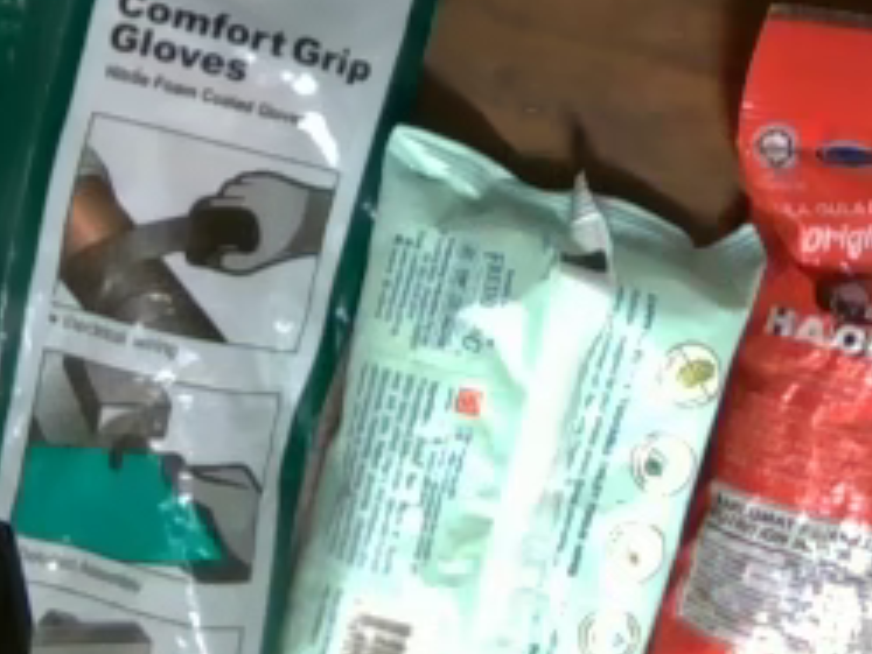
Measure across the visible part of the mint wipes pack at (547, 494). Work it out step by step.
Real size ≈ 7.2 cm
Edge pixels: (334, 438), (679, 530)
Size in pixels = sqrt((679 - 334)^2 + (530 - 438)^2) = 357 px
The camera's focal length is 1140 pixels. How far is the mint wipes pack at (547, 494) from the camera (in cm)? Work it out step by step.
Depth = focal length * real size / size in pixels = 1140 * 7.2 / 357 = 23.0 cm
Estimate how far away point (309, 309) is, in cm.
23.1
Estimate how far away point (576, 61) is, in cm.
24.7
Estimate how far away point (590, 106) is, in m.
0.248
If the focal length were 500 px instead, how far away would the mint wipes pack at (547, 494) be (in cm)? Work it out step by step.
Depth = focal length * real size / size in pixels = 500 * 7.2 / 357 = 10.1 cm
